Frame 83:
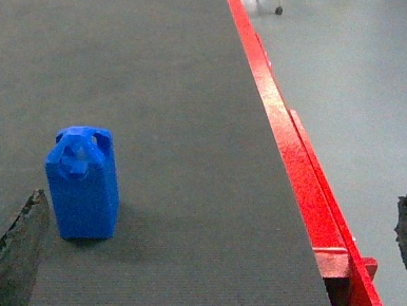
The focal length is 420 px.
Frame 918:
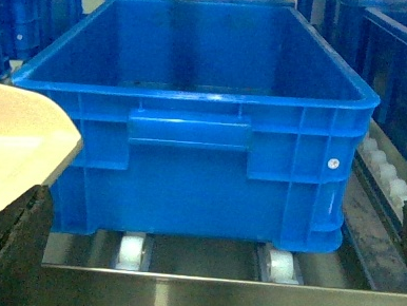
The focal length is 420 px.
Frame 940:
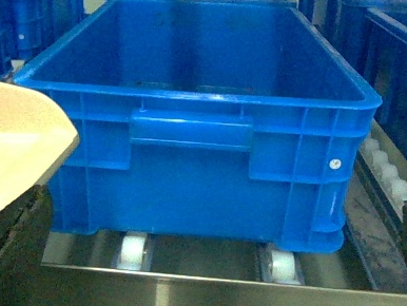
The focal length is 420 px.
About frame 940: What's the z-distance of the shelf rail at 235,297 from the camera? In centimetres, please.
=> 35.6 centimeters.
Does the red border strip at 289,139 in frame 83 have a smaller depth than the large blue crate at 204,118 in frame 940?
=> No.
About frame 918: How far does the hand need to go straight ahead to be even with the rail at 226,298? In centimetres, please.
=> 14.7 centimeters.
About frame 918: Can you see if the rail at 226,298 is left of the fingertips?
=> No.
